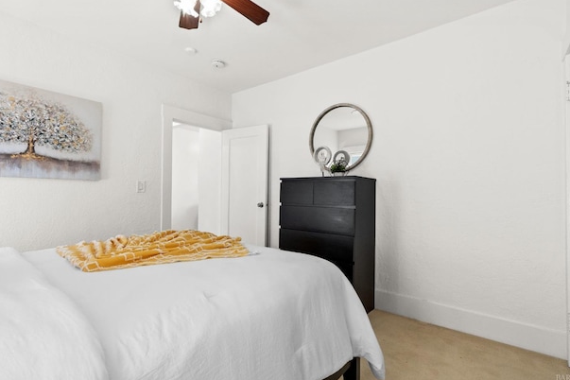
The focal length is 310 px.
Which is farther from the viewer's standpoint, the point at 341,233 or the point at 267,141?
the point at 267,141

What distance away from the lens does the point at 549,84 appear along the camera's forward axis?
209cm

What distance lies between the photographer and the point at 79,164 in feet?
9.05

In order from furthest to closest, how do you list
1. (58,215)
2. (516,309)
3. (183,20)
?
1. (58,215)
2. (516,309)
3. (183,20)

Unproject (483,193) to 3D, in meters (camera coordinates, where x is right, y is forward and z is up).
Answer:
(1.52, 2.34, -0.03)

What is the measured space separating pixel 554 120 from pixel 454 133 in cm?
61

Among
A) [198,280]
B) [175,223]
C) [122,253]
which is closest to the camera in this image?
[198,280]

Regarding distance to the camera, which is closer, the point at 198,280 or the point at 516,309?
the point at 198,280

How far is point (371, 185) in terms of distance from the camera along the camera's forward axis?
277 centimetres

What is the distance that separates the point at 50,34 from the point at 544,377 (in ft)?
14.3

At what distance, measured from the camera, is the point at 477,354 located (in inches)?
80.9

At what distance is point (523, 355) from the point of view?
2039 millimetres

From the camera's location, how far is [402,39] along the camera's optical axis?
2.77 metres

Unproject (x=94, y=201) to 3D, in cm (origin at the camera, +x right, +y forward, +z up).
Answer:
(-178, 287, -11)

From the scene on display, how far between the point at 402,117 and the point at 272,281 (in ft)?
7.05

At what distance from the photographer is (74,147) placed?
2.71m

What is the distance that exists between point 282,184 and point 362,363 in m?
1.65

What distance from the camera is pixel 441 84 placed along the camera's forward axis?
2.55 m

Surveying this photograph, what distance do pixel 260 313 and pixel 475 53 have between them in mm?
2549

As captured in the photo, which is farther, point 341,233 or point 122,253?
point 341,233

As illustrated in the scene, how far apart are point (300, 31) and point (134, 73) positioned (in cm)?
177

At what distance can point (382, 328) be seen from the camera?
96.3 inches

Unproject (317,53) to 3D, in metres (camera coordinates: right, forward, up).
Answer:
(0.32, 3.04, 1.36)
